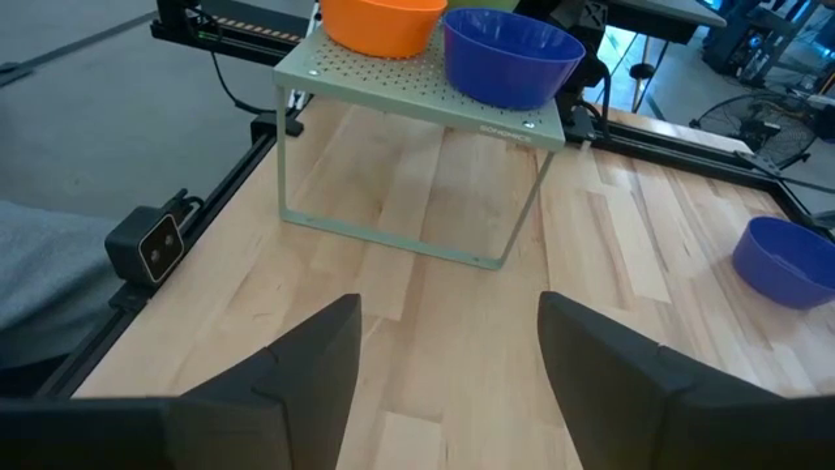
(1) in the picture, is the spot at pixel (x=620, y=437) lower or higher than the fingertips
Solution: lower
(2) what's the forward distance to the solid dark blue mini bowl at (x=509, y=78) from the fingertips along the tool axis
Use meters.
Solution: 0.245 m
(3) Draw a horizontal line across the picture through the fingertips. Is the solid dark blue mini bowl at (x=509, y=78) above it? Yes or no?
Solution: yes
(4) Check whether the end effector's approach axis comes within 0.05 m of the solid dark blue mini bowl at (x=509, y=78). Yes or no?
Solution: no
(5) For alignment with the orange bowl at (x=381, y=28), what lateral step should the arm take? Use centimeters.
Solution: left by 3.8 cm
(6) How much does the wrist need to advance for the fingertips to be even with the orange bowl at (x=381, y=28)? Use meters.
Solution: 0.294 m
